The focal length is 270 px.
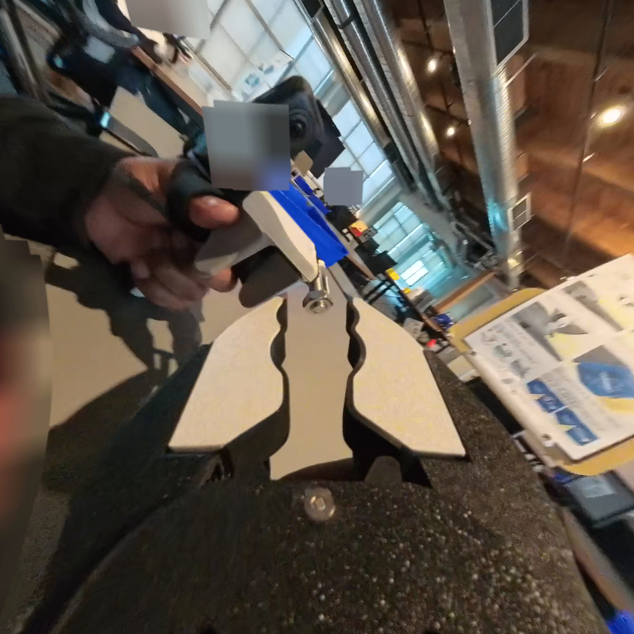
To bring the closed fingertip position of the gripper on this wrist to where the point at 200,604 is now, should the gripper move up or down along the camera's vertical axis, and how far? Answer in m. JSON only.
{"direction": "down", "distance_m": 0.051}

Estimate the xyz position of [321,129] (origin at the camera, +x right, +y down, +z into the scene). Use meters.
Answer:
(0.004, -0.152, 0.215)

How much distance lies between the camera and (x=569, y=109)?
2.979m

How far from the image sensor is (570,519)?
1602 millimetres

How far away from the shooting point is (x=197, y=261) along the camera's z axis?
152mm

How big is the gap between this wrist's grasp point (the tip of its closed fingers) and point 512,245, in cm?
595.3

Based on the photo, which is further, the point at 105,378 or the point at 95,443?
the point at 105,378

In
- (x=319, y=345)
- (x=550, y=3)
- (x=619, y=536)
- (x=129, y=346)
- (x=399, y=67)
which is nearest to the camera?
(x=129, y=346)

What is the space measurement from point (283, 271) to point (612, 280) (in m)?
0.789

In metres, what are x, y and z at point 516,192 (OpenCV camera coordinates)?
(2.840, -1.766, 3.778)

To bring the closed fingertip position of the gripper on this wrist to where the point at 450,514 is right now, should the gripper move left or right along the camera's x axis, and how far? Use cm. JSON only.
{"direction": "right", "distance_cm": 2.4}

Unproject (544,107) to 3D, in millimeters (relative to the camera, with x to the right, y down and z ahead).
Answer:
(2777, -2555, 3249)

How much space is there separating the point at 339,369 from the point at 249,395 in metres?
0.341

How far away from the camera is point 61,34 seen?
125.3cm

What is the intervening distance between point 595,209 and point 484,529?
18.449 ft

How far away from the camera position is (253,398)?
0.073 metres

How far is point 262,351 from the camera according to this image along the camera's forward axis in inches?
3.54

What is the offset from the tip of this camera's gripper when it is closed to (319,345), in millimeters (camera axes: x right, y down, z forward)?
(4, 54, 269)

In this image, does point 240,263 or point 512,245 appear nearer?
point 240,263

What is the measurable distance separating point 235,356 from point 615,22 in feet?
12.364

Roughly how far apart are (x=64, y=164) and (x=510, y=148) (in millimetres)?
4306

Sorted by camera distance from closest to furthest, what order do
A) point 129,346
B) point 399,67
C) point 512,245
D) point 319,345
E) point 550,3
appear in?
1. point 129,346
2. point 319,345
3. point 550,3
4. point 399,67
5. point 512,245

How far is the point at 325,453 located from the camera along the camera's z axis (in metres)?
0.255

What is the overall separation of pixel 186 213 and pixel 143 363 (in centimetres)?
10.2

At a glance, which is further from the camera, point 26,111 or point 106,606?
point 26,111

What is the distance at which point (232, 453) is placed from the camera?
63mm

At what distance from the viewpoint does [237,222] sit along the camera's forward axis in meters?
0.147
